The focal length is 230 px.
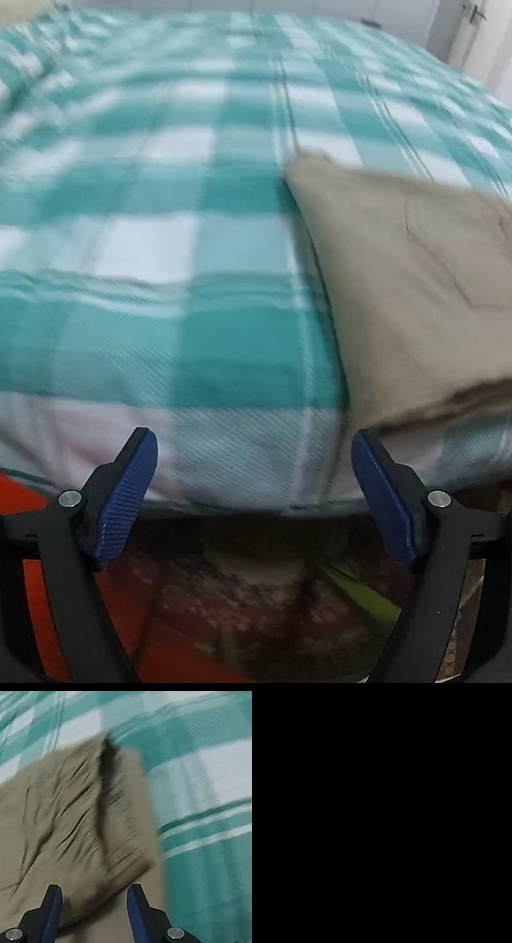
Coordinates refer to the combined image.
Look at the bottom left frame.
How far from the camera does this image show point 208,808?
0.163m

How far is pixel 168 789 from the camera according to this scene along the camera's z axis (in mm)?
189

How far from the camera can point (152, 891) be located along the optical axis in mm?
136

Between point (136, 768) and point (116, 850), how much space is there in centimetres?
8.8

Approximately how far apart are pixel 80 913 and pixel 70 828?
0.065 metres

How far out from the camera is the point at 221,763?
182mm

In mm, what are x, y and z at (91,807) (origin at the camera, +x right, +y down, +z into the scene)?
(-27, -7, 172)

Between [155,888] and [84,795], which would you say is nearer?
[155,888]

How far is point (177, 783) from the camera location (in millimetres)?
189

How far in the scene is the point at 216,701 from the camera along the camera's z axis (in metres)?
0.230

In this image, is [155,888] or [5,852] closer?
[155,888]

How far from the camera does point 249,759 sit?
6.76 inches

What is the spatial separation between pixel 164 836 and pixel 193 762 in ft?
0.261

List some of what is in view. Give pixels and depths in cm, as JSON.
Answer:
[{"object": "pants", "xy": [46, 830], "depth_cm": 17.2}]

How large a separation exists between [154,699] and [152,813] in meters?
0.190

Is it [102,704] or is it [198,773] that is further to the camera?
[102,704]

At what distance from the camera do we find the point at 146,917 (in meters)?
0.087

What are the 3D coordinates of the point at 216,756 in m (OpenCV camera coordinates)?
(0.083, -0.055, 0.188)
